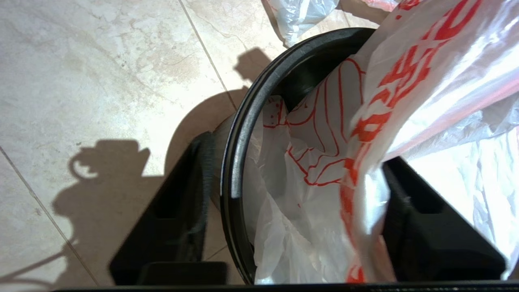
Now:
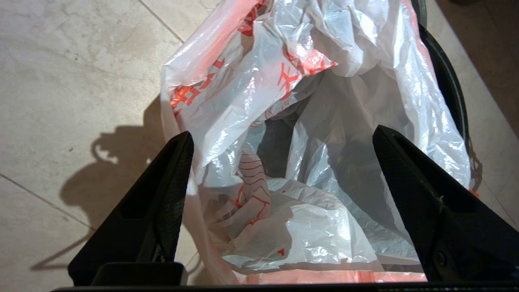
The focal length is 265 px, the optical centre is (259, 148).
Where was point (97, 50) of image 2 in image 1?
[144, 64]
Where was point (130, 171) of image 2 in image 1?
[126, 184]
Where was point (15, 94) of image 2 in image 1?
[53, 77]
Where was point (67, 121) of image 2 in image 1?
[87, 116]
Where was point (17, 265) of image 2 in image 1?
out of view
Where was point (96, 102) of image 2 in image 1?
[123, 108]
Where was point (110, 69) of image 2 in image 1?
[148, 84]
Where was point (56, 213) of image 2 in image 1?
[32, 203]
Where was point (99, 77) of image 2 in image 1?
[136, 87]
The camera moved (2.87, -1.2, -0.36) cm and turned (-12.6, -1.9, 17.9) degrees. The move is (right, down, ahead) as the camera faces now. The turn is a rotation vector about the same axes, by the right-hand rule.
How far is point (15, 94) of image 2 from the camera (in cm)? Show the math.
Same point in image 1: (53, 77)
Lens distortion: small
Corrected for the turn = (53, 77) rotated by (12.6, 1.9, -17.9) degrees = (34, 84)
Parallax in x = 34 - 15 = 19 px
Pixels from centre = 34 - 259 = -225 px
Depth = (focal length · move right - pixels from centre · move ahead) / parallax = (265 · 2.87 - (-225) · (-0.36)) / 19 = (760.55 - 81) / 19 = 679.55 / 19 = 35.8 cm
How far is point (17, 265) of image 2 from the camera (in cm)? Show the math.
Same point in image 1: out of view, so can't triangulate
Estimated depth ≈ 36.6 cm
